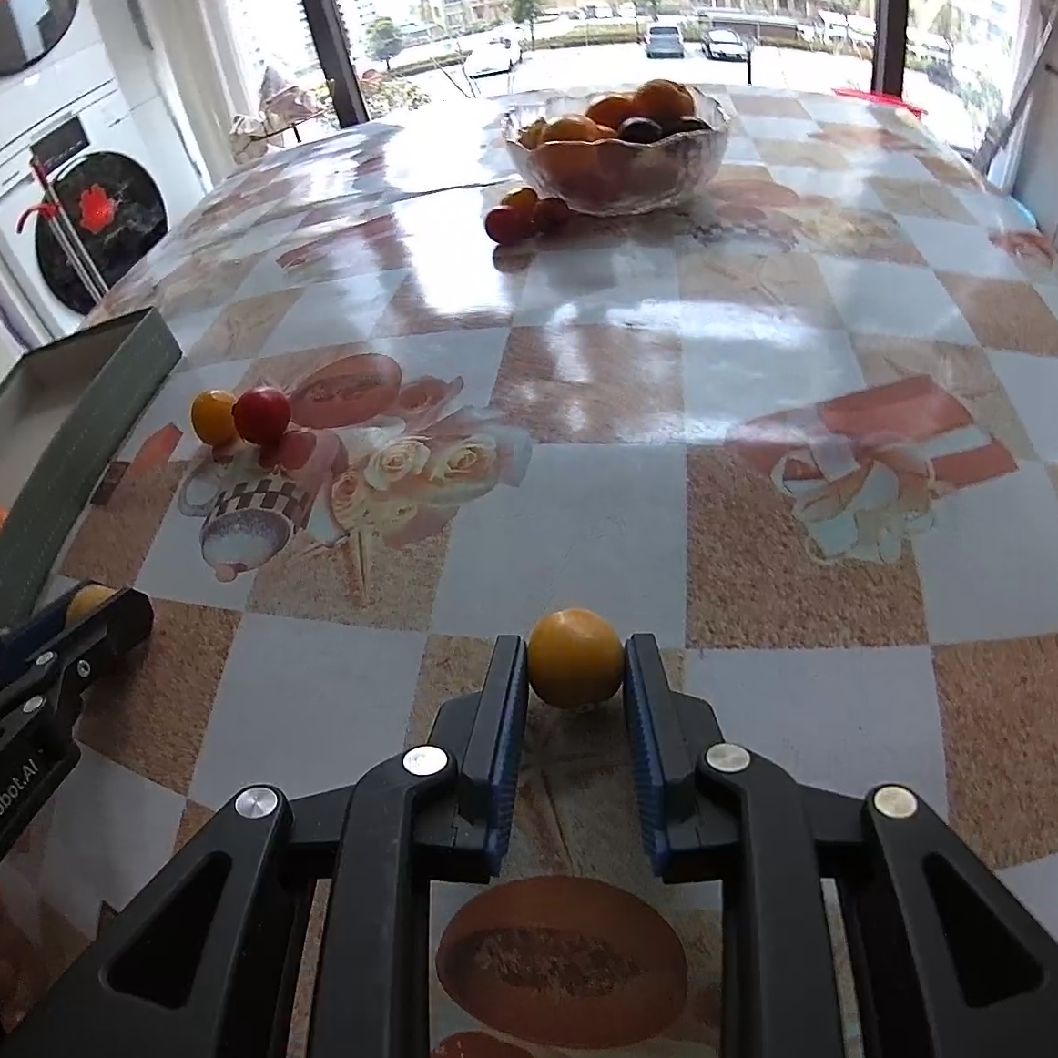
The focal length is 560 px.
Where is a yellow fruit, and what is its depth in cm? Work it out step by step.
Pixel: (573, 657)
Endpoints: (575, 608), (575, 707)
Size in the image = 707 - 608 = 99 px
Actual size ≈ 2.1 cm
Distance from the camera = focal length · actual size / size in the image = 560 · 2.1 / 99 = 11.9 cm
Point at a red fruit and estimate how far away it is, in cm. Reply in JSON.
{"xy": [264, 412], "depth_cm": 18.5}
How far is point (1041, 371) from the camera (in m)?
0.170
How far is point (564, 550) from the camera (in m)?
0.152
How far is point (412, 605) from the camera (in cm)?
14.8
